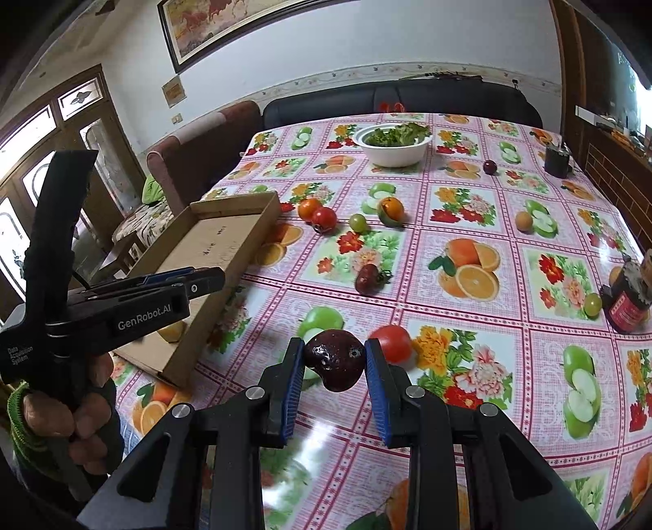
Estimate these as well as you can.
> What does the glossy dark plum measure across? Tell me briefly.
Probably around 3 centimeters.
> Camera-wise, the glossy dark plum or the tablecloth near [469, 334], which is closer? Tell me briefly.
the glossy dark plum
